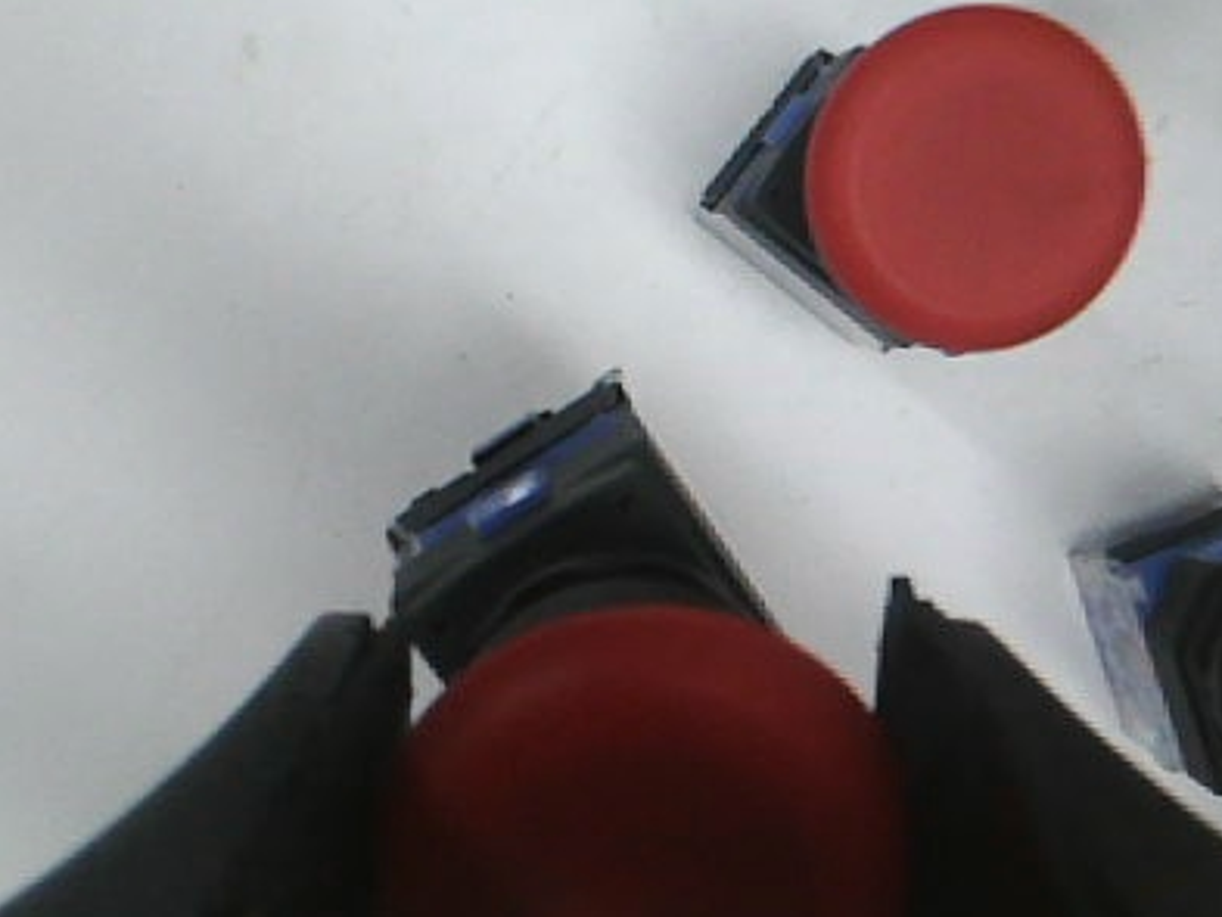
Before the grasp: does the red button at (974, 156) fit within a 0.088 m grip aperture?

yes

Give me the depth of the red button at (974, 156). Reply in plain English.

The z-distance from the camera to the red button at (974, 156) is 0.170 m.

